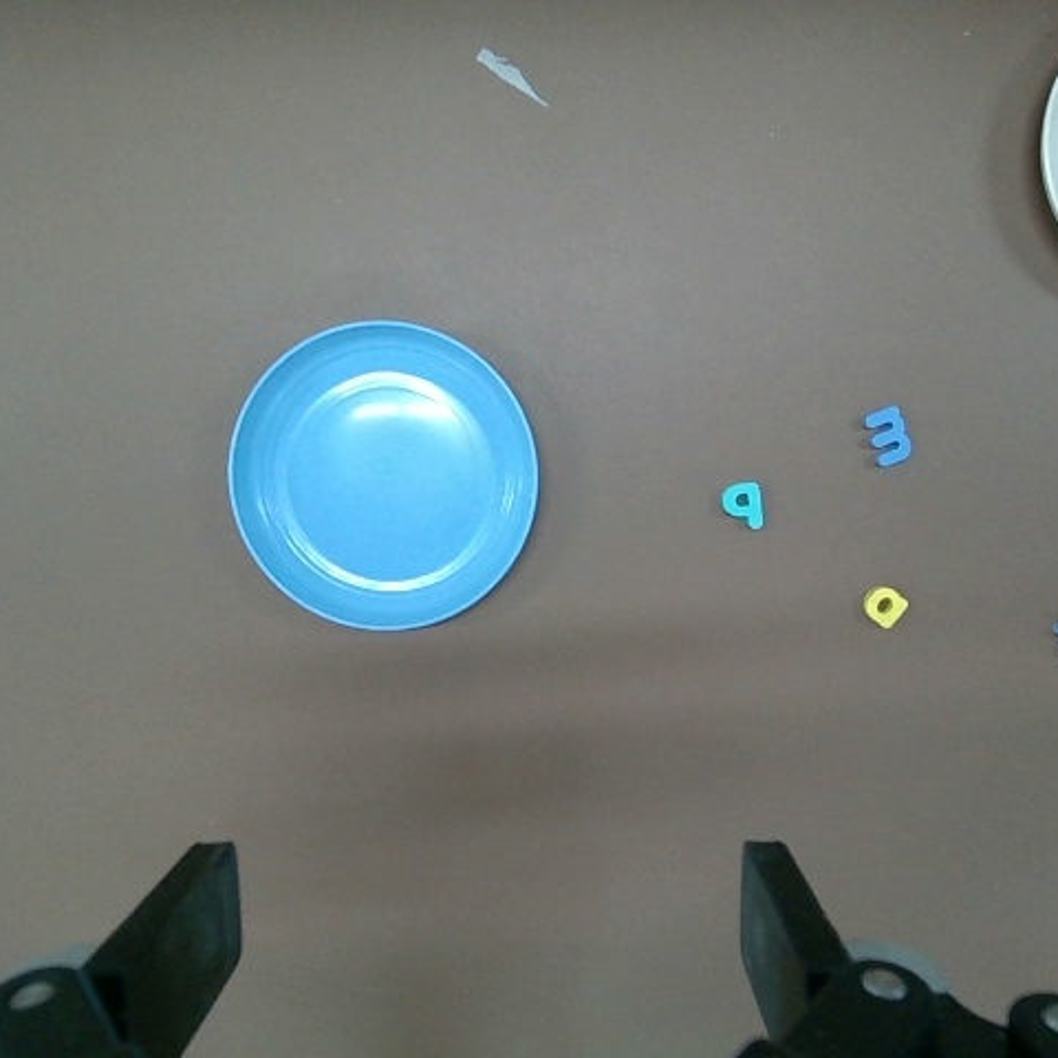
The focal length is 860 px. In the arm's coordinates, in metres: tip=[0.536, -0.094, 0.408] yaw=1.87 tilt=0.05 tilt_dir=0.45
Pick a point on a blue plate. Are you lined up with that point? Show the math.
Blue plate: pixel (380, 468)
Going straight down, the gripper lands at: (527, 547)
Gap right in the image ≈ -0.095 m
Gap up in the image ≈ 0.055 m
Image right, in the arm's axes = (cos(yaw), sin(yaw)) = (cos(1.87), sin(1.87)) = (-0.295, 0.956)
Image up, in the arm's axes = (-sin(yaw), cos(yaw)) = (-0.956, -0.295)
Move = gap right × image right + gap up × image up = -0.095 × (-0.295, 0.956) + 0.055 × (-0.956, -0.295) = (-0.025, -0.107) m
Goal = tip + move = (0.536, -0.094) + (-0.025, -0.107) = (0.511, -0.201) m
Distance to move = √((-0.025)² + (-0.107)²) = 0.110 m
Lined up (within 0.02 m)? 0.110 ≥ 0.02, so no
